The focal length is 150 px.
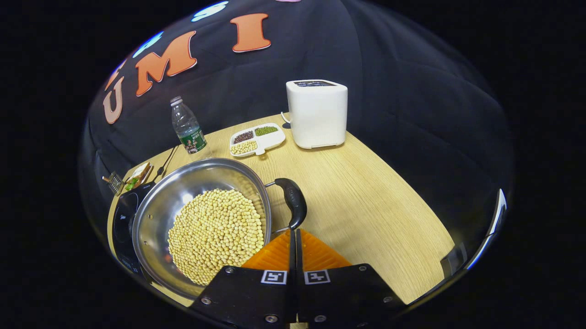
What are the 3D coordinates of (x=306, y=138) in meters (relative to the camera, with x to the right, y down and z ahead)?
(0.027, -0.070, 0.301)

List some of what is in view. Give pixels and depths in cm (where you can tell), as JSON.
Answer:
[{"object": "pot handle", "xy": [294, 201], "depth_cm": 15.7}, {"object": "black induction cooktop", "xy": [122, 219]}, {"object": "wooden table", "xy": [366, 192], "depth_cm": 22.2}, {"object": "plastic water bottle", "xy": [187, 125]}, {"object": "white toaster", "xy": [317, 113], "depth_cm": 26.2}, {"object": "white divided dish", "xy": [256, 138], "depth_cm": 37.6}]

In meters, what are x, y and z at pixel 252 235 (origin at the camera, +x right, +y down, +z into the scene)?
(-0.057, 0.108, 0.180)

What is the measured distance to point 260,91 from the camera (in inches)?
21.17

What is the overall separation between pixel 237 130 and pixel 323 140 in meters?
0.338

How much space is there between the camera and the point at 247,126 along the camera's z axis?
49.4 cm

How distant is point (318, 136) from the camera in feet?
0.974

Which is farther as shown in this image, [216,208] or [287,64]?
[287,64]

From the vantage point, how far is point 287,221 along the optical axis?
204 mm

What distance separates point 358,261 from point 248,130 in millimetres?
461

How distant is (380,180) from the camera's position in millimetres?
235

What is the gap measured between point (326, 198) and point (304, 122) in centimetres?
16.9

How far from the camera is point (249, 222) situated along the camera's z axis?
19.9 cm

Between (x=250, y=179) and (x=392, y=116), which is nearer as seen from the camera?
(x=250, y=179)

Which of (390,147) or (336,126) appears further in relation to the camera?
(390,147)

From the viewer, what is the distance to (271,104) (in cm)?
58.9

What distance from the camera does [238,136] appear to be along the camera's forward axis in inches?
16.48

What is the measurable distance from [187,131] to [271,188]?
0.241 metres
